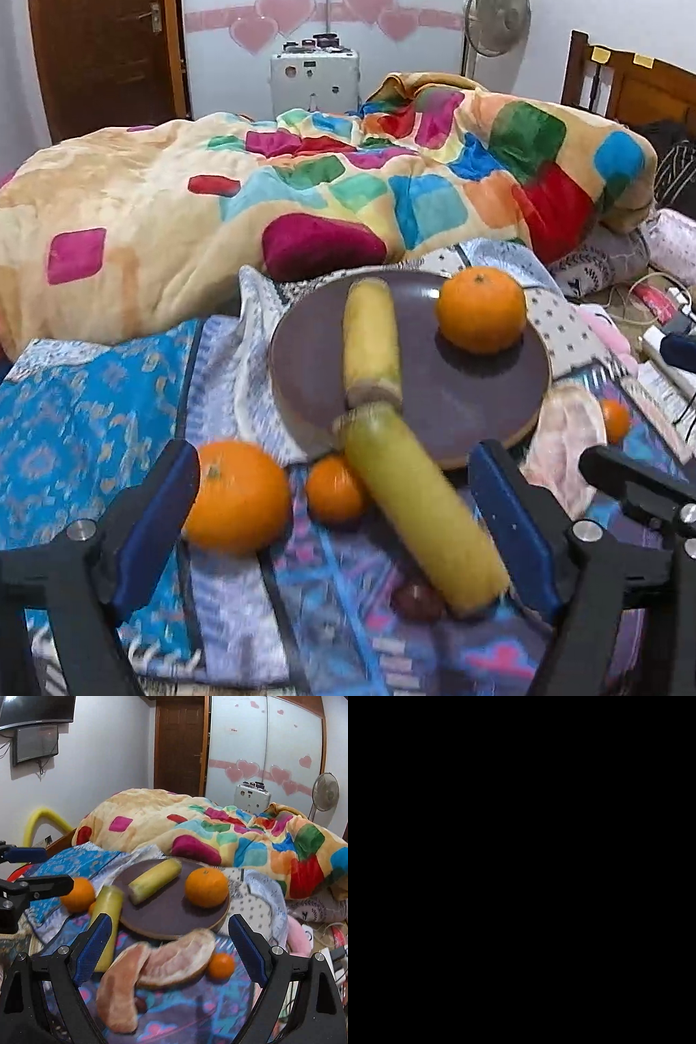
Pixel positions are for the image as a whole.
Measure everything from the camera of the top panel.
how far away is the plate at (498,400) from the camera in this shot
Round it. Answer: The camera is 26 centimeters from the plate at (498,400).
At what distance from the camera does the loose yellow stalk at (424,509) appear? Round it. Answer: The depth is 18 centimeters.
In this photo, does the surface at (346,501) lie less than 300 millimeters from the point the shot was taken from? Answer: yes
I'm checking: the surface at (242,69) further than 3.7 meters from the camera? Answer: no
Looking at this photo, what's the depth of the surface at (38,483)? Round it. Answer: The depth is 21 centimeters.
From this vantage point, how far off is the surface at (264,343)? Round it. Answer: It's roughly 29 centimeters from the lens.
